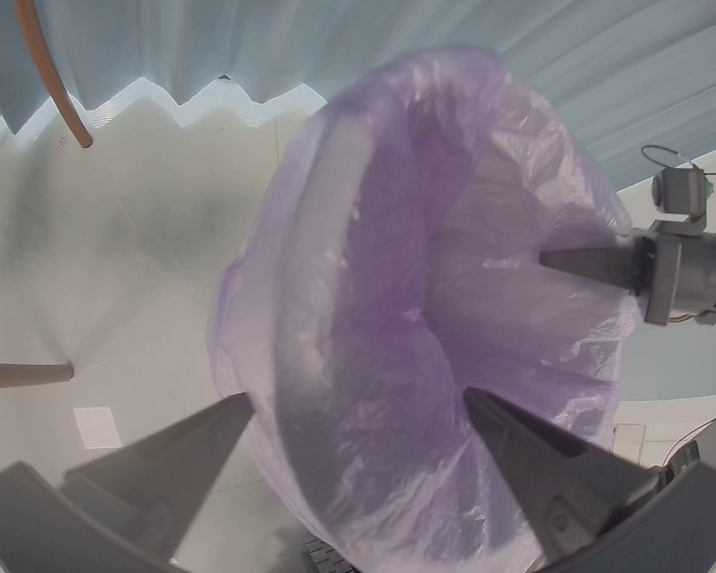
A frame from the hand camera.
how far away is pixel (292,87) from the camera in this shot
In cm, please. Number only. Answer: 45
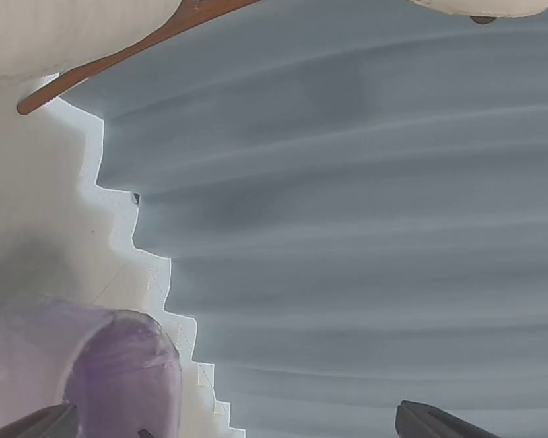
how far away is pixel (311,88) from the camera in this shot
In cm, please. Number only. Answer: 53
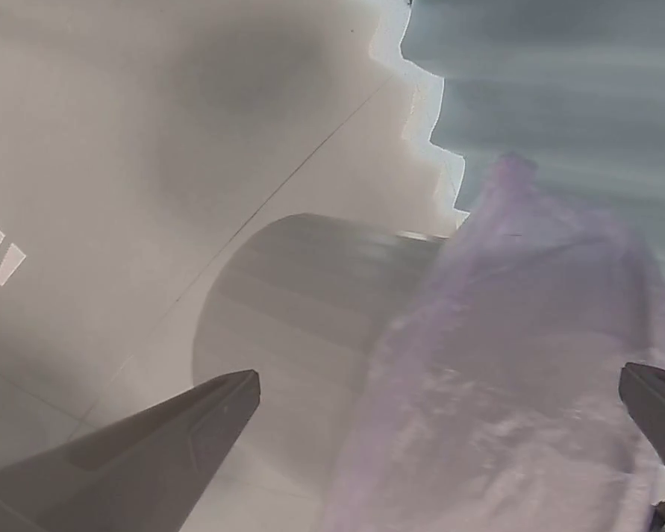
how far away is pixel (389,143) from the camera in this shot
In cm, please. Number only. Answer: 71
